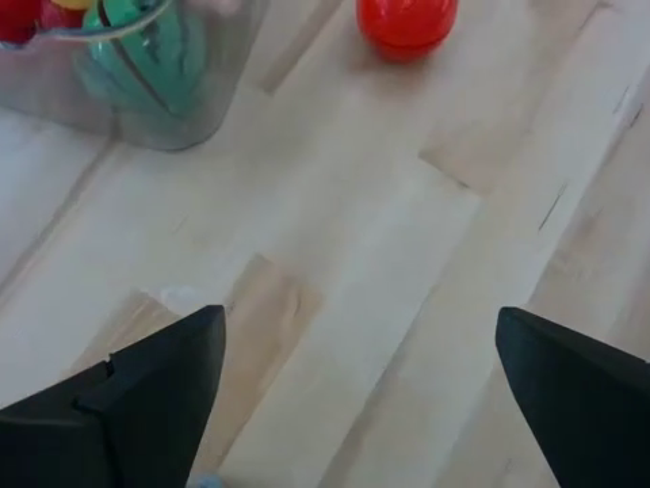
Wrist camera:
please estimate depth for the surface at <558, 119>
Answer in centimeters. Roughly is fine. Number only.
25

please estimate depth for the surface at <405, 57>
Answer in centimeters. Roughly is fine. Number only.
24

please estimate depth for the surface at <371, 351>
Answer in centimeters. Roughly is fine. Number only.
22

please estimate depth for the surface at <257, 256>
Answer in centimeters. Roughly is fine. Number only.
23

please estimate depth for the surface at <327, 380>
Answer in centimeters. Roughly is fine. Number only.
22

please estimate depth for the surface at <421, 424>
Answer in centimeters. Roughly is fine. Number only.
21

